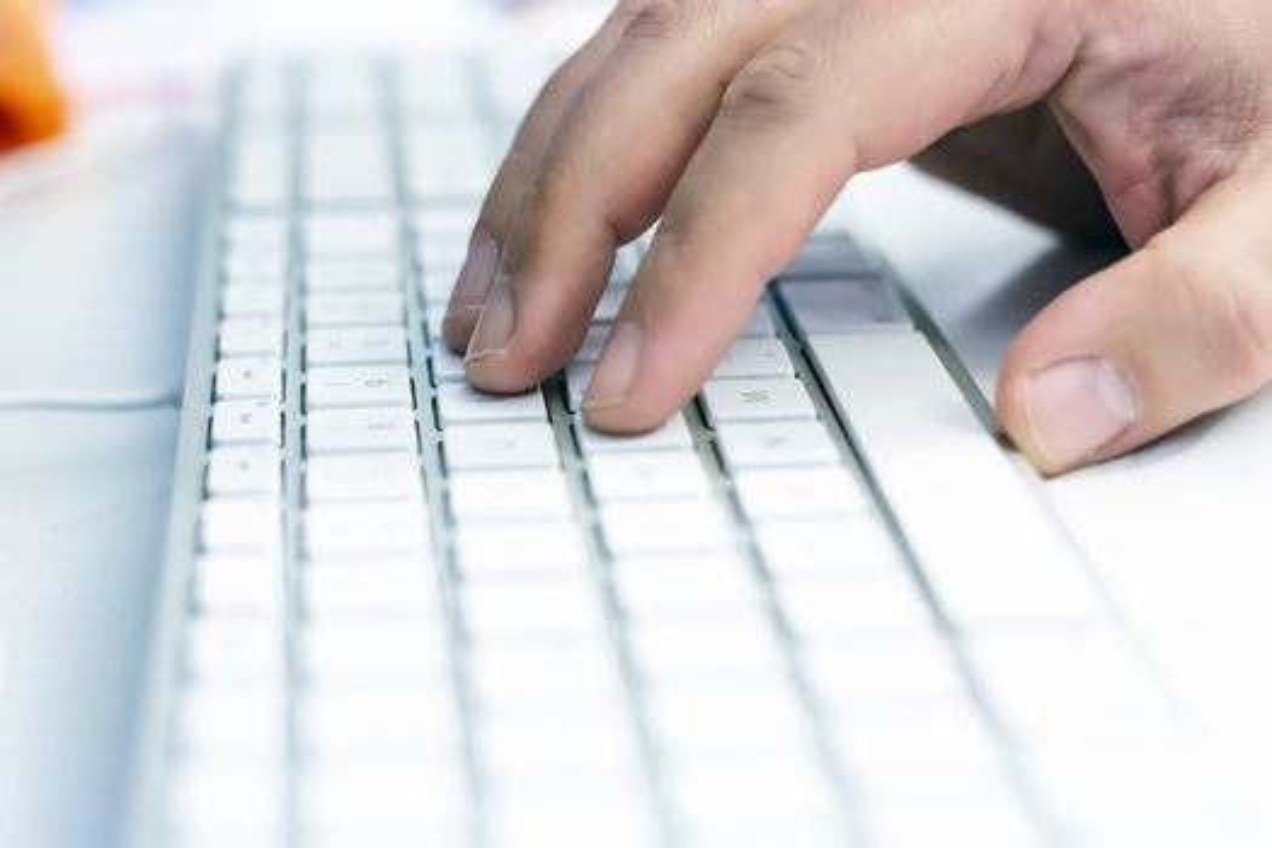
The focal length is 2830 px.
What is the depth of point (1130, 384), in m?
0.366
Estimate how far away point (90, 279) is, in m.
0.468
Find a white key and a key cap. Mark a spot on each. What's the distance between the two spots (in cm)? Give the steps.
White key: pixel (941, 478), depth ≈ 35.2 cm
Key cap: pixel (800, 493), depth ≈ 34.6 cm
Difference across the image ≈ 1.8 cm
Depth difference = 35.2 − 34.6 = 0.6 cm
Total distance = √(difference across the image² + depth difference²) = √(1.8² + 0.6²) = 1.9 cm
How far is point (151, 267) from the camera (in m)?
0.474
